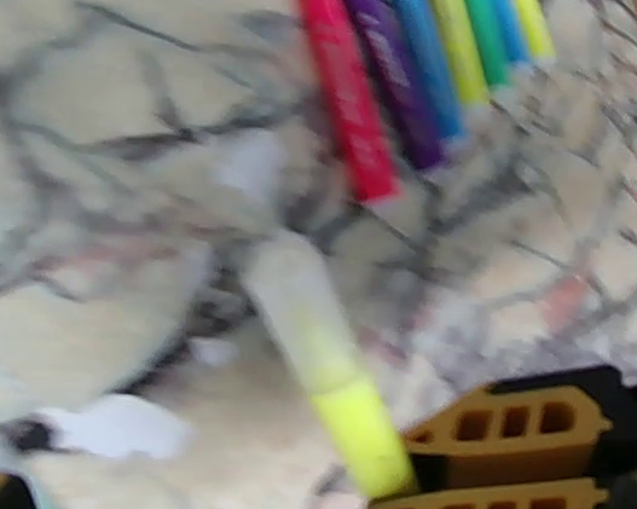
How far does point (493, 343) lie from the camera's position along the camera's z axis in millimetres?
403

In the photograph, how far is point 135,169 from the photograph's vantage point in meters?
0.271

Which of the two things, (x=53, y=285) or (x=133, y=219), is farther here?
(x=133, y=219)

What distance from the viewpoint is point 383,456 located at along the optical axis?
20.0 centimetres

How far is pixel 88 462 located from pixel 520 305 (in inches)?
10.36

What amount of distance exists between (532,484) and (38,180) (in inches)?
6.67

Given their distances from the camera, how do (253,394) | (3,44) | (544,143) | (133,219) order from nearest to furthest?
(3,44), (133,219), (253,394), (544,143)

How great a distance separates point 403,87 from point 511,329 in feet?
0.466

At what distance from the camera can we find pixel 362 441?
0.195m

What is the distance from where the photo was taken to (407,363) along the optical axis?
1.156 ft

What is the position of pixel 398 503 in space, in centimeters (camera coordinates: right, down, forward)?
(2.0, 6.6, 20.4)

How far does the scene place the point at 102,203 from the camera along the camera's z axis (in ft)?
0.847

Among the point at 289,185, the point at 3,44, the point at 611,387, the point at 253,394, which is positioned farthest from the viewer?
the point at 289,185

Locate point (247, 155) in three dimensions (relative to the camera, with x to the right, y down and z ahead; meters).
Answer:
(-0.027, -0.038, 0.308)

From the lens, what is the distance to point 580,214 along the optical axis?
1.653 ft

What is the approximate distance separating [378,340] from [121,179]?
134 millimetres

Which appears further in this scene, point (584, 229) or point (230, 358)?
point (584, 229)

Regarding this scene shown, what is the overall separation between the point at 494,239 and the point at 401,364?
0.353 ft

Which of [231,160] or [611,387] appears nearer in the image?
[611,387]

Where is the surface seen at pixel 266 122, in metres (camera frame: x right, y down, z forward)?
(-0.021, -0.052, 0.318)

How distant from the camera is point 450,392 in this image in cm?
37.2

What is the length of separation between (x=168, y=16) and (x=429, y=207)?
0.159 meters

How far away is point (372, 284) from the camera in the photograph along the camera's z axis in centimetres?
34.5
